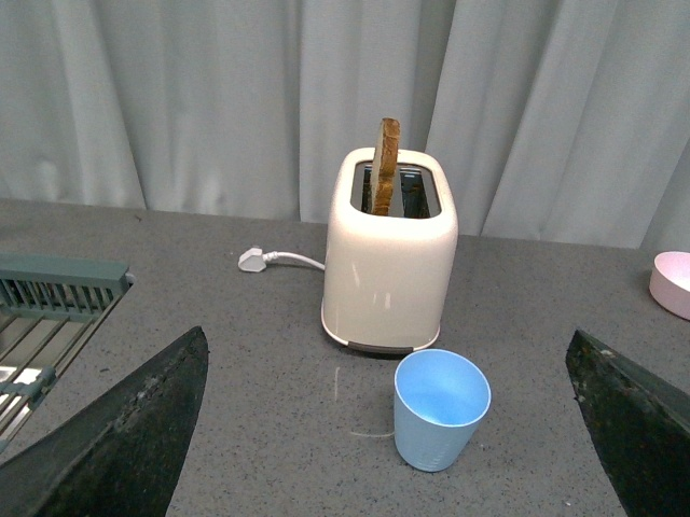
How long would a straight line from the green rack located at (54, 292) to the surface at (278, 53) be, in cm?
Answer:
The green rack located at (54, 292) and the surface at (278, 53) are 45.9 centimetres apart.
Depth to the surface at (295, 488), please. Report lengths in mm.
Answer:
Relative to the camera, the surface at (295, 488) sits at a depth of 353 millimetres.
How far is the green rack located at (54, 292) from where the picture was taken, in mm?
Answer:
The camera is separated from the green rack located at (54, 292) by 596 millimetres.
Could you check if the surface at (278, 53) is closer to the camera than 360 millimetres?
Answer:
no
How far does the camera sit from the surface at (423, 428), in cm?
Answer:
The distance from the camera to the surface at (423, 428) is 32.7 centimetres.
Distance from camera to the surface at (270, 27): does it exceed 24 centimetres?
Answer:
yes
